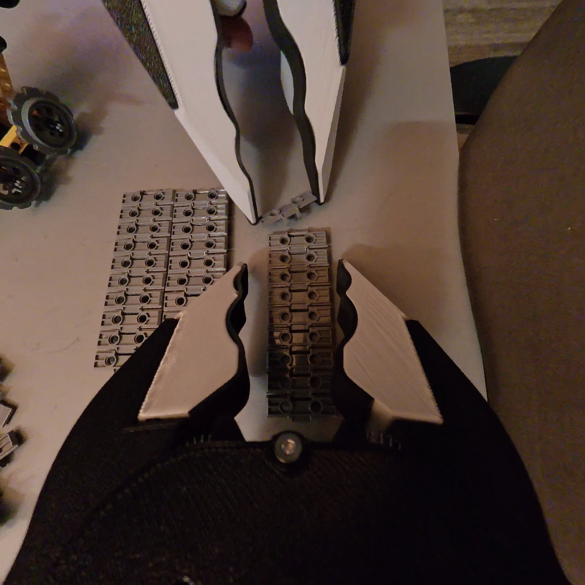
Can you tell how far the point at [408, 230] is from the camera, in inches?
6.2
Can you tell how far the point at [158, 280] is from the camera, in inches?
6.1
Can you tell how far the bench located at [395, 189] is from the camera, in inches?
6.5
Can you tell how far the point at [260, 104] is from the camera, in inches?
7.6
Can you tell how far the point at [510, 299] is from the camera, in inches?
5.1
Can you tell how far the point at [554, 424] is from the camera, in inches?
4.4
